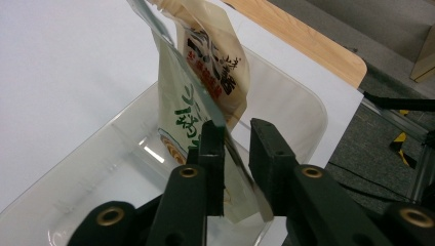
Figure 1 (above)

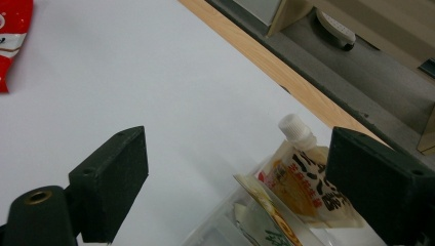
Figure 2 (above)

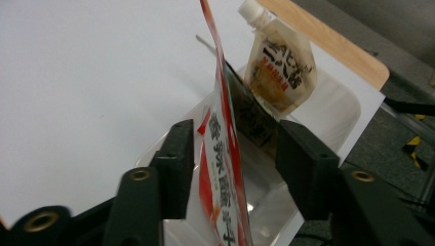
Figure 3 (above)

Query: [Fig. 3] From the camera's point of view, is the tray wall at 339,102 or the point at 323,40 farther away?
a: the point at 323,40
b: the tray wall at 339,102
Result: a
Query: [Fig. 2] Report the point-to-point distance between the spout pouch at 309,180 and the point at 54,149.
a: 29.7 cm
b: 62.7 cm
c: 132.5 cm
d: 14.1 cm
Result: a
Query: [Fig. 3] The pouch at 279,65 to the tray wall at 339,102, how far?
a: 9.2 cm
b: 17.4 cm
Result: a
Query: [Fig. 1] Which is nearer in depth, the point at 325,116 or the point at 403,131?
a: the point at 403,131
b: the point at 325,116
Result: b
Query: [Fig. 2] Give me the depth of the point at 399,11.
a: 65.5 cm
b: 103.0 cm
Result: b
